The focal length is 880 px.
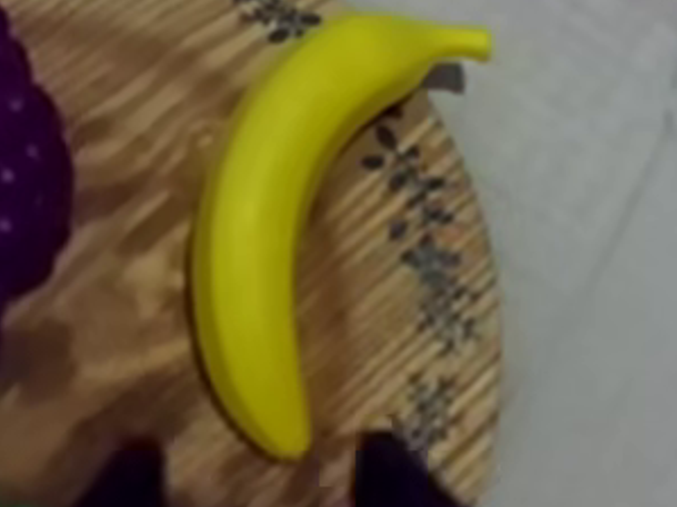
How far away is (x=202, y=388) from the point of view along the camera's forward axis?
11.32 inches

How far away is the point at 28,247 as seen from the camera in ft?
0.86

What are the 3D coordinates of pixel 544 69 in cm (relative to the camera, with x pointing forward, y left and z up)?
(33.0, -8.1, 7.2)

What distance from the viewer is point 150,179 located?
0.979ft

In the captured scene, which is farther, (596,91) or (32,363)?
(596,91)

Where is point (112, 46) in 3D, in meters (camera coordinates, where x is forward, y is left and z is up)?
(0.305, 0.081, 0.076)

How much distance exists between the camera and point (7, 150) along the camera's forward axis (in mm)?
255

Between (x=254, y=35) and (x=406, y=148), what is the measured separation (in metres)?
0.07

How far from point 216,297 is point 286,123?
56 mm

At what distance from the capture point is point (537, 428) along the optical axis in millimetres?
293

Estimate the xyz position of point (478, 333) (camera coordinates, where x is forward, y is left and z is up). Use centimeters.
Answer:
(28.8, -4.7, -2.6)

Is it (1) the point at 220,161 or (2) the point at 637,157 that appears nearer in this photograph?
(1) the point at 220,161

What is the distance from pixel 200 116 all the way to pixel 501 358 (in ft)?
0.44

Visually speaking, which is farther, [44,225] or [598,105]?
[598,105]

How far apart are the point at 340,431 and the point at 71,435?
0.09 metres

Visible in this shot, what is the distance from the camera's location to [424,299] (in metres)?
0.29

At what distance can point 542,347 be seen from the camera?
0.30 metres

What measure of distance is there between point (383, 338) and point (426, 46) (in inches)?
3.83

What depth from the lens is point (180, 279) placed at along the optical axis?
292 mm

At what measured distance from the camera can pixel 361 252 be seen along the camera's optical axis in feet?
0.96

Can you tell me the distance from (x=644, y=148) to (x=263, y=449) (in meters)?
0.18
